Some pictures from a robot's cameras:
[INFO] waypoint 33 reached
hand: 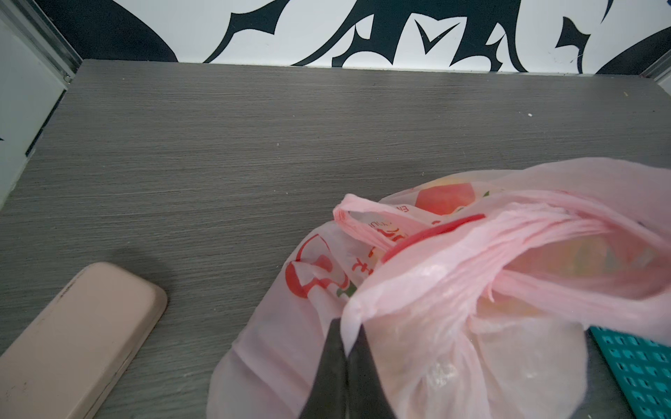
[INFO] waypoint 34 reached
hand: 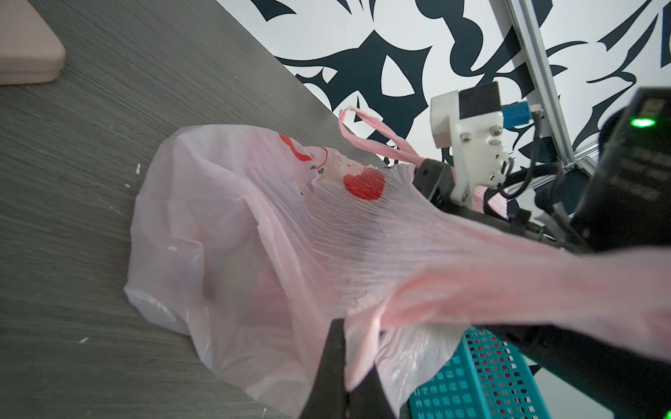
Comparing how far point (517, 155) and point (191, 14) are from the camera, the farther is point (517, 155).
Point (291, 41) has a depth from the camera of four hundred ninety-six millimetres.
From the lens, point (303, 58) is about five hundred twenty-one millimetres away.
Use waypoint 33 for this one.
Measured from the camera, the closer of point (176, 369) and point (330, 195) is point (176, 369).
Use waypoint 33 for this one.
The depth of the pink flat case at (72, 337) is one hundred seventy-five millimetres.
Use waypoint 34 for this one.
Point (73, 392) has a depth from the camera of one hundred twenty-five millimetres.
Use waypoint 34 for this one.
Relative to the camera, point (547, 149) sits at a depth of seven hundred fifty millimetres.
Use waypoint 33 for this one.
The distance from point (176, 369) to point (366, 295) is two hundred fourteen millimetres.
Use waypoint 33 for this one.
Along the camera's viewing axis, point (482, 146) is three hundred sixty-nine millimetres out.
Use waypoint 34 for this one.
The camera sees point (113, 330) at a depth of one hundred forty-five millimetres.
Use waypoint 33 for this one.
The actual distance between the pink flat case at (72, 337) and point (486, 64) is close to six hundred ninety millimetres.
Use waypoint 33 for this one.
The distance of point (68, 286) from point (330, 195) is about two hundred forty millimetres.
